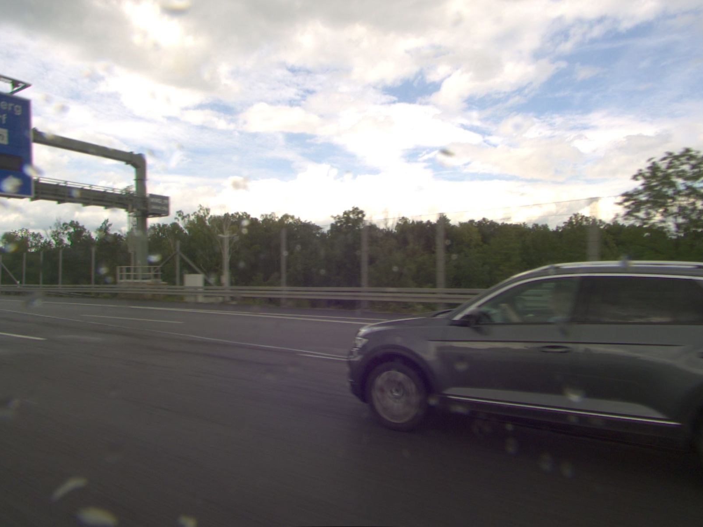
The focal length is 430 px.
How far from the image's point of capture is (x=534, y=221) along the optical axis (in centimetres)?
1686

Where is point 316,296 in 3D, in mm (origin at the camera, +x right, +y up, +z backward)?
(-1673, -1491, -20122)

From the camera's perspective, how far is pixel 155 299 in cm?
2874

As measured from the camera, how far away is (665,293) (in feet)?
10.9

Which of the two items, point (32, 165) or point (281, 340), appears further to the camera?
point (32, 165)

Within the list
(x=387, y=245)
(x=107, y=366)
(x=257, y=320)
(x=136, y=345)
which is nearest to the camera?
(x=107, y=366)

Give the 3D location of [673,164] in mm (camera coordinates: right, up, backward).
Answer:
(29073, 8653, -39717)

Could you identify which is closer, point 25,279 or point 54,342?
point 54,342

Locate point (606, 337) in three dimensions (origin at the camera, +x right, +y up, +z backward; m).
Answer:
(1.88, -0.53, -3.22)

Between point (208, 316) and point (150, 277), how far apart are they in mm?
22527

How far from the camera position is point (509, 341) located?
140 inches

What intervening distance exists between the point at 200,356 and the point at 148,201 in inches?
1113

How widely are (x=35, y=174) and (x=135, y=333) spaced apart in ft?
65.0

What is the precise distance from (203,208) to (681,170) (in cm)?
6981

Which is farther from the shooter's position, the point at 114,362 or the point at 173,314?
the point at 173,314

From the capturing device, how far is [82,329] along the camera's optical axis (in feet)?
39.3

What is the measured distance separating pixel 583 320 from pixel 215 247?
8052 cm

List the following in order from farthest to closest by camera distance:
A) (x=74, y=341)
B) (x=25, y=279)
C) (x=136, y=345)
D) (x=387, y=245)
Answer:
(x=387, y=245), (x=25, y=279), (x=74, y=341), (x=136, y=345)

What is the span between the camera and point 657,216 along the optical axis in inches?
1534

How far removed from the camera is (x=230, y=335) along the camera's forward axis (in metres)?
10.8

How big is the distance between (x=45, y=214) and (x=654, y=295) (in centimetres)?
2995

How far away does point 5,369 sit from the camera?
6.84 metres

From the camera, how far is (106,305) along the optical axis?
2236 cm
